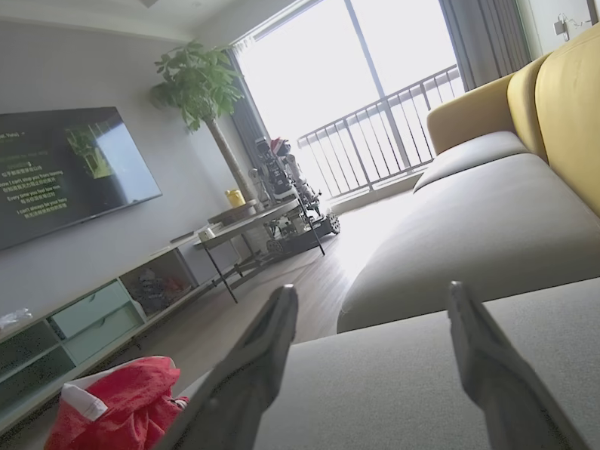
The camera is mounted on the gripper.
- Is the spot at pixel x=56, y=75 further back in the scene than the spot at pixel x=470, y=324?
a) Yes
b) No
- a)
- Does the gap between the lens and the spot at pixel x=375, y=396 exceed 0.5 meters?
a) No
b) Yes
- a)
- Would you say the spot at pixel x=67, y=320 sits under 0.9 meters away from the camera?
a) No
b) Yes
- a)
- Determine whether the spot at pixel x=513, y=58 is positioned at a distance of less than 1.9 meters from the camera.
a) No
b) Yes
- a)
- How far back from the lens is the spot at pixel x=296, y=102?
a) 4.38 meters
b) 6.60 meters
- a)
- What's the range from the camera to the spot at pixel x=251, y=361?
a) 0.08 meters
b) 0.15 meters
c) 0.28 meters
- a)
